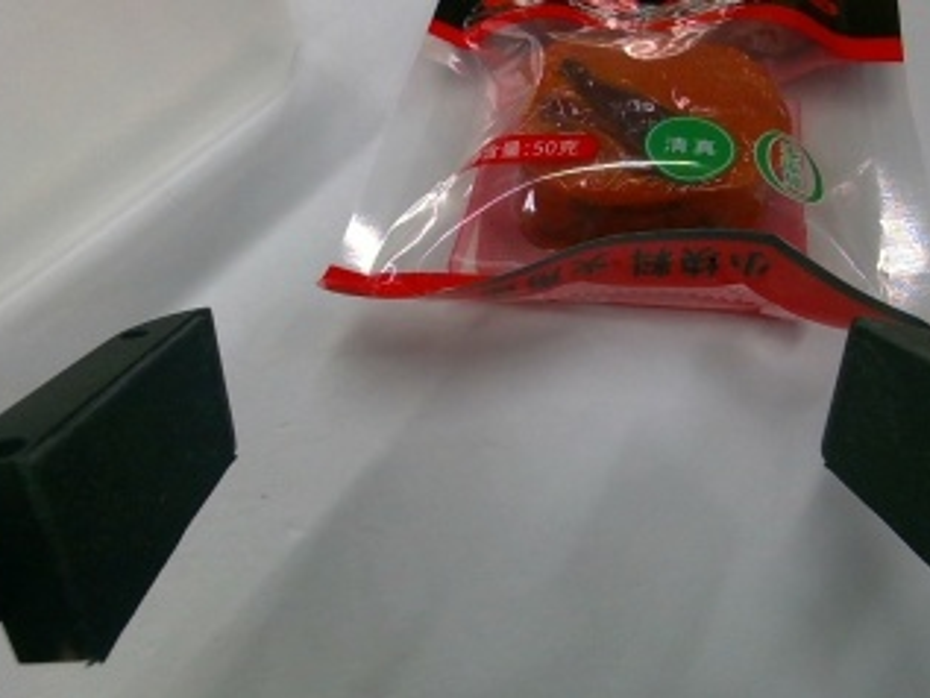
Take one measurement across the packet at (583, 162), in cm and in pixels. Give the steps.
Actual span ≈ 13.0 cm
Edge pixels: (379, 162), (919, 162)
Span in pixels = 919 - 379 = 540 px
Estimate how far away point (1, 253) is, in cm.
15.1
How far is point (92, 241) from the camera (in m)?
0.164
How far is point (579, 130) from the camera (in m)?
0.129
